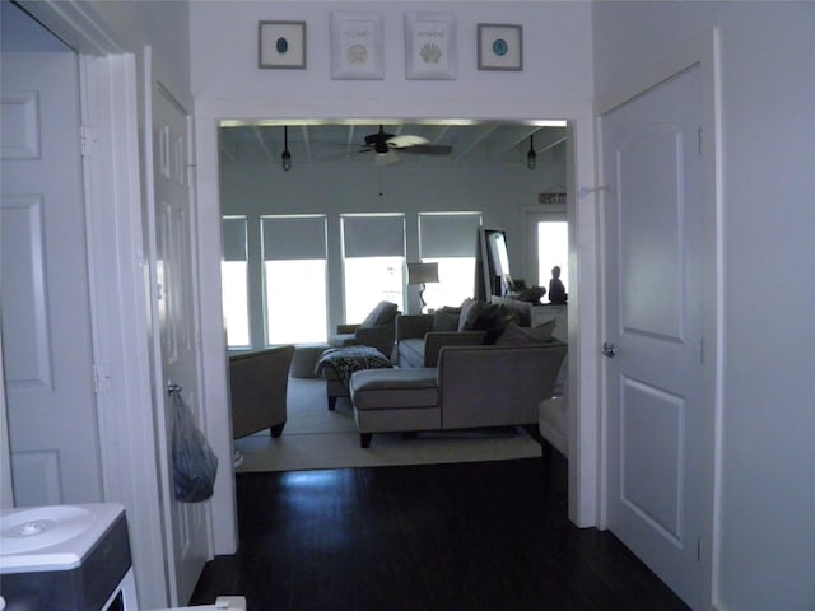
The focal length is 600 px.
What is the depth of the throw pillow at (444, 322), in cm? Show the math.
Endpoints: (433, 321), (458, 321)
Physical size ~ 27.8 cm
Apparent size = 458 - 433 = 25 px
Depth = focal length * physical size / apparent size = 600 * 27.8 / 25 = 667.2 cm
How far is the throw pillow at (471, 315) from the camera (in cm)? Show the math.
Endpoints: (473, 298), (462, 331)
Physical size ~ 31.0 cm
Apparent size = sqrt((473 - 462)**2 + (331 - 298)**2) = 35 px
Depth = focal length * physical size / apparent size = 600 * 31.0 / 35 = 531.4 cm
